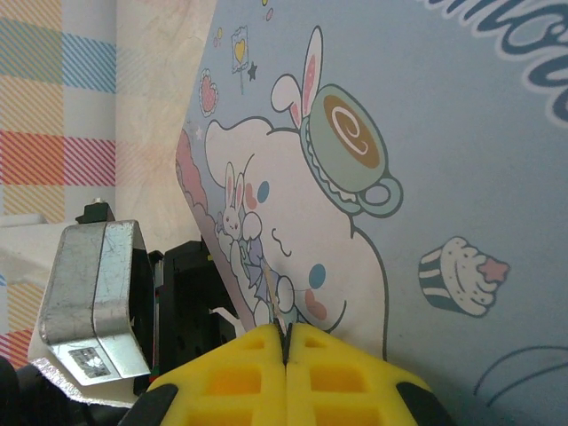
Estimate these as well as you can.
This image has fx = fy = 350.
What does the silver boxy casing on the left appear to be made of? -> It appears to be made of metal.
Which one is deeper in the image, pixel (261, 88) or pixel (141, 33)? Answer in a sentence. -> As for pixel (141, 33) and pixel (261, 88), the farther away is pixel (141, 33).
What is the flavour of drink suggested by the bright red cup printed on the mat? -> The printed cup is not red; it is a pale green cup containing a brown drink with a white swirl.
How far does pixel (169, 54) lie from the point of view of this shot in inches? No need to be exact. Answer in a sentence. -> The camera's distance to pixel (169, 54) comes out to 15 inches.
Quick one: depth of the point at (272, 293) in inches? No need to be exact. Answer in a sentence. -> The distance from the camera to the point at (272, 293) is 5 inches.
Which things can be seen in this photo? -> The photo shows a yellow gripper, a blue surface printed with cartoon characters and treats, a silver and black device, and a multicoloured checked pattern on a pale surface.
